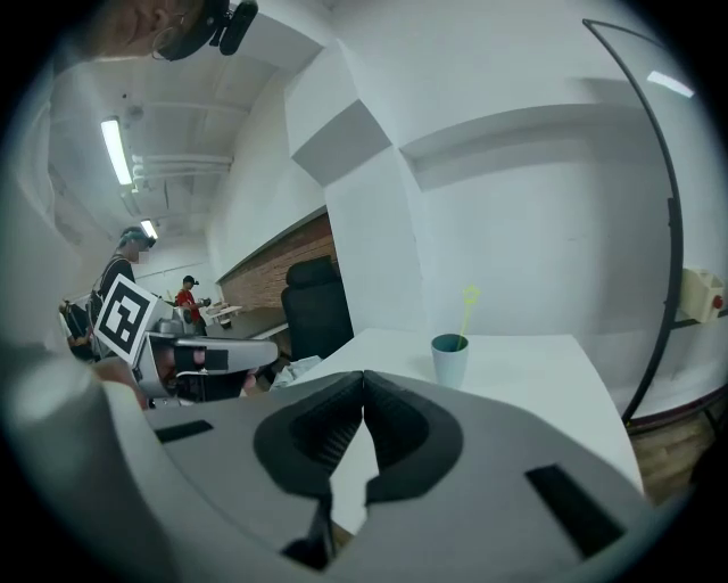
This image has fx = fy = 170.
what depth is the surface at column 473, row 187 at 21.7 inches
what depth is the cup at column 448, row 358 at 11.9 inches
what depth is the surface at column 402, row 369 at 18.0 inches
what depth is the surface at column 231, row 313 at 115.2 inches
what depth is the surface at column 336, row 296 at 38.8 inches
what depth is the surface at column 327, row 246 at 44.6 inches
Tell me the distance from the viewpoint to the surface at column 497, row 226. 21.2 inches
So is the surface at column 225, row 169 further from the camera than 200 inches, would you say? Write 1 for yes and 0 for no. 0
